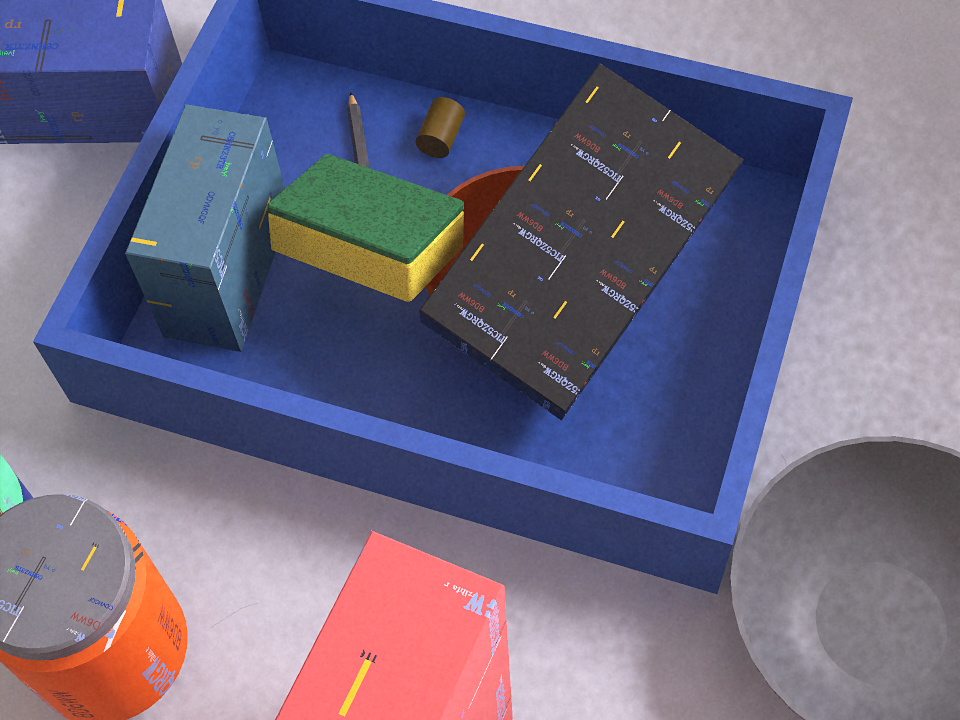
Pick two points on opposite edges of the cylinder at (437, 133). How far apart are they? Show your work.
Real span ≈ 3.9 cm
Edge pixels: (428, 155), (452, 100)
Span in the image = √((452 − 428)² + (155 − 100)²) = 60 px
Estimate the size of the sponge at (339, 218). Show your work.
Real span ≈ 10.8 cm
Edge pixels: (276, 196), (452, 257)
Span in the image = √((452 − 276)² + (257 − 196)²) = 186 px
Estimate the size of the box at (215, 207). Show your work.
Real span ≈ 14.4 cm
Edge pixels: (170, 338), (248, 115)
Span in the image = √((248 − 170)² + (338 − 115)²) = 236 px
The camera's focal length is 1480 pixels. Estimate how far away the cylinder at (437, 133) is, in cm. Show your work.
Depth = focal length × real span ÷ span in the image = 1480 × 3.9 ÷ 60 = 96.2 cm
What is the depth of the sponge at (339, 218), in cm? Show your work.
Depth = focal length × real span ÷ span in the image = 1480 × 10.8 ÷ 186 = 85.9 cm
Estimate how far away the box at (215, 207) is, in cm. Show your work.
Depth = focal length × real span ÷ span in the image = 1480 × 14.4 ÷ 236 = 90.3 cm
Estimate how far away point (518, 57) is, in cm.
93.9
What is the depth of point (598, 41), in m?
0.918
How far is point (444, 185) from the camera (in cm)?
95.8
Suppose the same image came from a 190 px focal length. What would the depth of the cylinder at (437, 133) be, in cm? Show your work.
Depth = focal length × real span ÷ span in the image = 190 × 3.9 ÷ 60 = 12.3 cm
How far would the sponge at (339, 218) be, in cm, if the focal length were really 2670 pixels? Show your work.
Depth = focal length × real span ÷ span in the image = 2670 × 10.8 ÷ 186 = 155.0 cm
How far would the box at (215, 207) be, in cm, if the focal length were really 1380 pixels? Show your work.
Depth = focal length × real span ÷ span in the image = 1380 × 14.4 ÷ 236 = 84.2 cm
